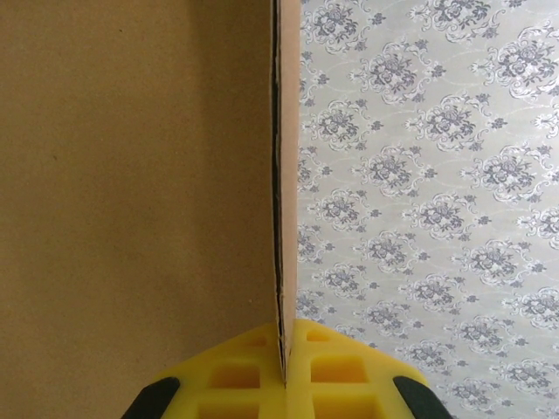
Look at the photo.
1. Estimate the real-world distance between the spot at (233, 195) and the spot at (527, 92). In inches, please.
14.8 in
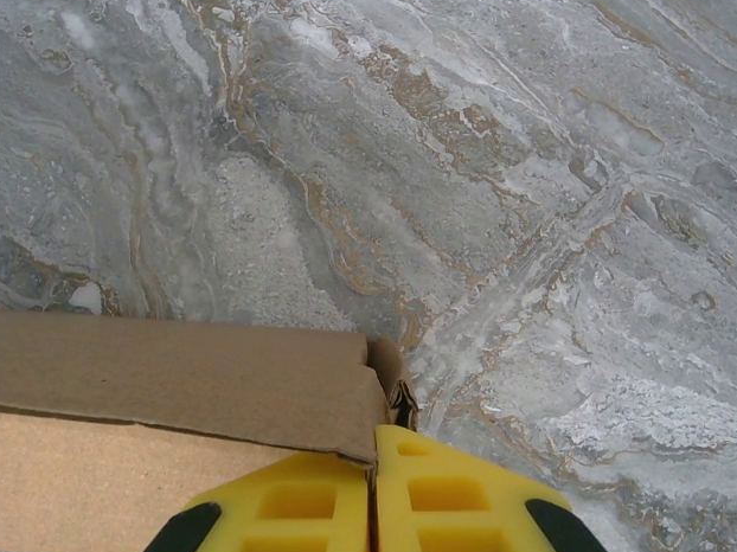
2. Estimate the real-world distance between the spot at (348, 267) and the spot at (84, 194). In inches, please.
6.9 in
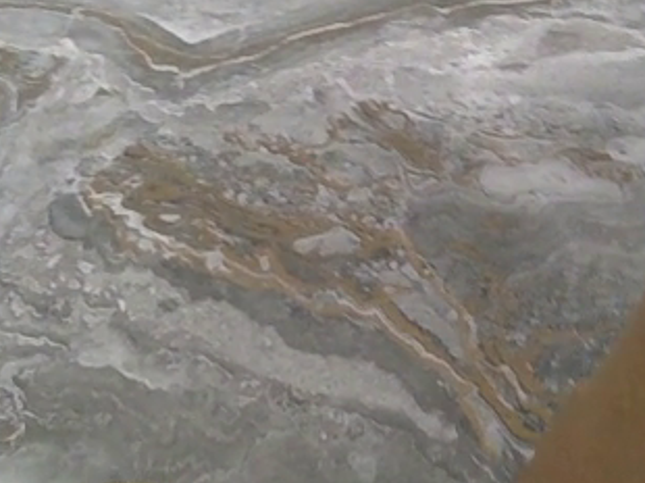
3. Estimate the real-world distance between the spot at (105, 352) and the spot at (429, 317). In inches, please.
3.0 in
